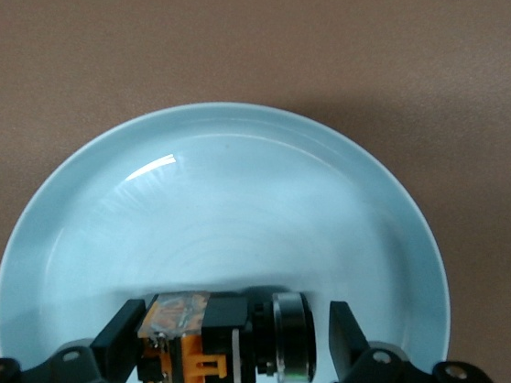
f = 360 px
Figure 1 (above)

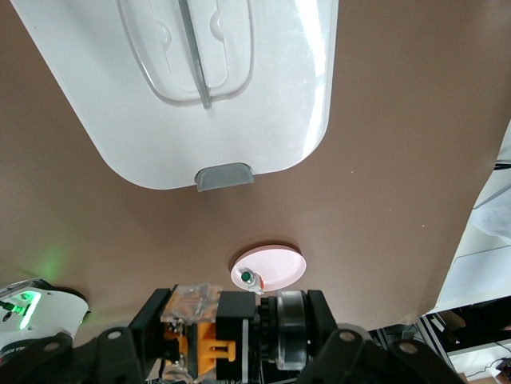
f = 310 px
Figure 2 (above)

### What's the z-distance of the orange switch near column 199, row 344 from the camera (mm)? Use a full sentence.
The depth of the orange switch near column 199, row 344 is 125 mm.

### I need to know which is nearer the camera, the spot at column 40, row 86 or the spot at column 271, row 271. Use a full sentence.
Between the spot at column 40, row 86 and the spot at column 271, row 271, the lens is nearest to the spot at column 40, row 86.

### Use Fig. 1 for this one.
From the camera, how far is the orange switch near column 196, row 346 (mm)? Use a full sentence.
The orange switch near column 196, row 346 is at a depth of 129 mm.

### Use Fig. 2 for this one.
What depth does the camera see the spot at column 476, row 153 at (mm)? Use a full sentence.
Relative to the camera, the spot at column 476, row 153 sits at a depth of 592 mm.

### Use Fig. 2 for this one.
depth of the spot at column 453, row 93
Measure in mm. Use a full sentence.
The z-distance from the camera to the spot at column 453, row 93 is 489 mm.

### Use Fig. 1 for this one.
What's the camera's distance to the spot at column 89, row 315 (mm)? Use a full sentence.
The camera is separated from the spot at column 89, row 315 by 159 mm.

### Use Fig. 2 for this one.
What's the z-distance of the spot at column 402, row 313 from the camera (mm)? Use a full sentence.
Relative to the camera, the spot at column 402, row 313 sits at a depth of 1113 mm.

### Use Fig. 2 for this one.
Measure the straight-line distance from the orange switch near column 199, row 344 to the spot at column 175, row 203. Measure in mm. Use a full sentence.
Going straight from the orange switch near column 199, row 344 to the spot at column 175, row 203 covers 469 mm.

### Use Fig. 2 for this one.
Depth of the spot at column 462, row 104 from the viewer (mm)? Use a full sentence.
The z-distance from the camera to the spot at column 462, row 104 is 508 mm.

